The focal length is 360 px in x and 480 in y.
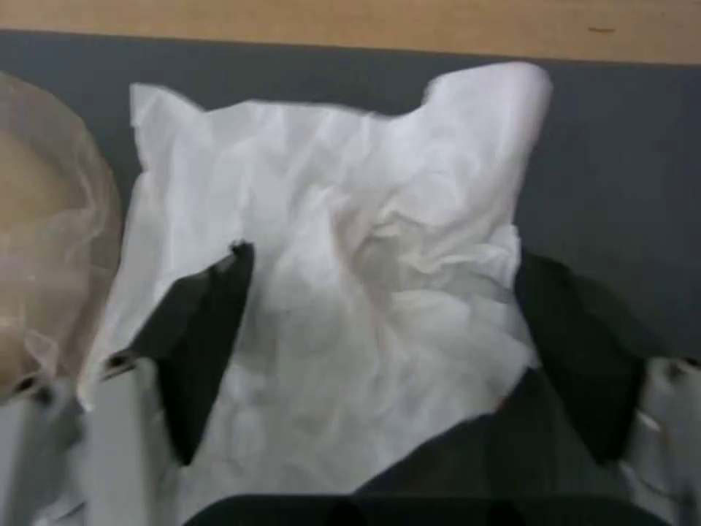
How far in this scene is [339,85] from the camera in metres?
0.172

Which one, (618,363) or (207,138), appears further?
(207,138)

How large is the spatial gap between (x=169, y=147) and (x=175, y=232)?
3.2 cm

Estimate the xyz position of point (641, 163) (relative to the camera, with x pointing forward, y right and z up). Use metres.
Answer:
(0.160, 0.131, 0.034)

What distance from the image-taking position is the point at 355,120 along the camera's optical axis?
0.160m

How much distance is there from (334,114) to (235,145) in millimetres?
46

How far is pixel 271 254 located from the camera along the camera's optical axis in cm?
14.5

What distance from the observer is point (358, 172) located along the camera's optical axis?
15.7 cm

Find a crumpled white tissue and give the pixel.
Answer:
[350,240]

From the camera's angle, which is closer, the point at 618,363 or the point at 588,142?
the point at 618,363

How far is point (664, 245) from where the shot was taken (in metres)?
0.146

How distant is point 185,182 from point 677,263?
0.209 metres

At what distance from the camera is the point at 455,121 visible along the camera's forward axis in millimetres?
146

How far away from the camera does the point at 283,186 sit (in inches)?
6.09

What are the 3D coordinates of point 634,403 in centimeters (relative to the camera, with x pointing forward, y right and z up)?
(8.5, 6.8, -2.5)

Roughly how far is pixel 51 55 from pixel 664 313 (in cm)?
29.9

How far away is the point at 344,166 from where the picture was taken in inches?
6.20
